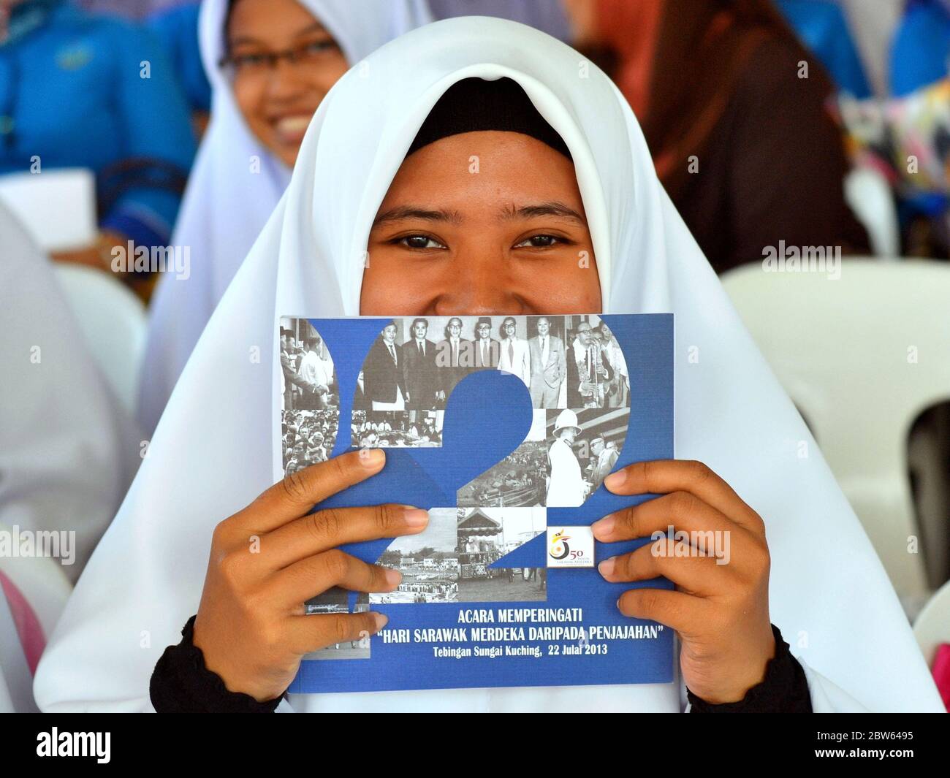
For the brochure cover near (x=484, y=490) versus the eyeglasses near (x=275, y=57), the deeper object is the eyeglasses.
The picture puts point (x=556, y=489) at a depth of 33.7 in.
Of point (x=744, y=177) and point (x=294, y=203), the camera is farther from point (x=744, y=177).
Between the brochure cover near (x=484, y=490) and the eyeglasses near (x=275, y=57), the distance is 30.1 in.
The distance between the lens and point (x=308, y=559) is 32.8 in.
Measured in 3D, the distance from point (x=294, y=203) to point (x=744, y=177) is 30.6 in.
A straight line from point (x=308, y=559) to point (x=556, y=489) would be 5.5 in long.
